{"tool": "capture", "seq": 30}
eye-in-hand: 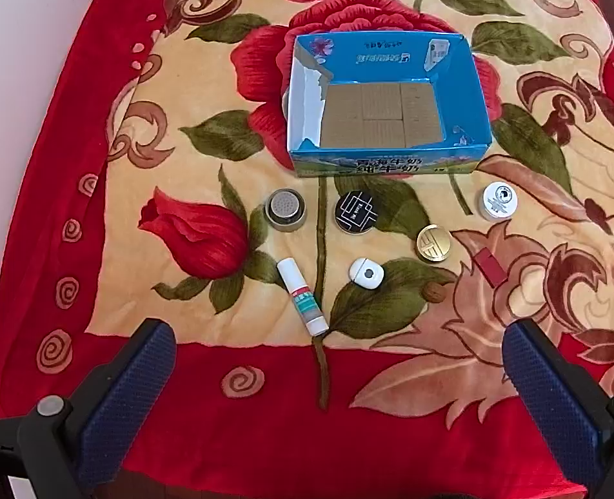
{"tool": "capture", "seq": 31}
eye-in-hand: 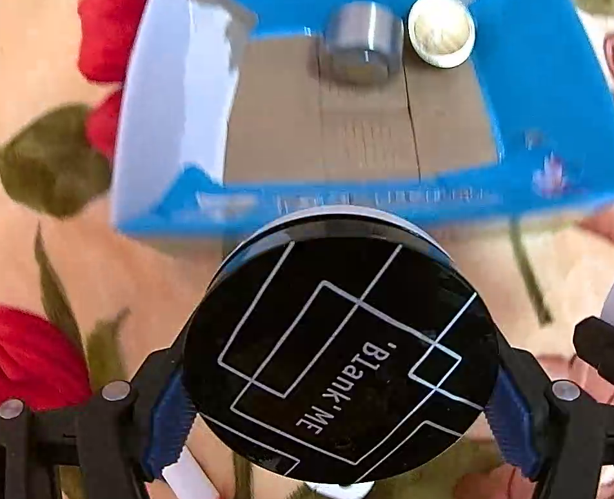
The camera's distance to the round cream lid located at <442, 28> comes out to 29.0cm.
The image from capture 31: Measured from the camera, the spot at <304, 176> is 31.4cm away.
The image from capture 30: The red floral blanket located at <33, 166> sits 76.4cm from the camera.
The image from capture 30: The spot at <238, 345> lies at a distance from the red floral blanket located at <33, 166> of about 64.9cm.
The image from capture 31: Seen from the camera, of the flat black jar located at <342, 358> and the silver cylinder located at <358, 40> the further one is the silver cylinder.
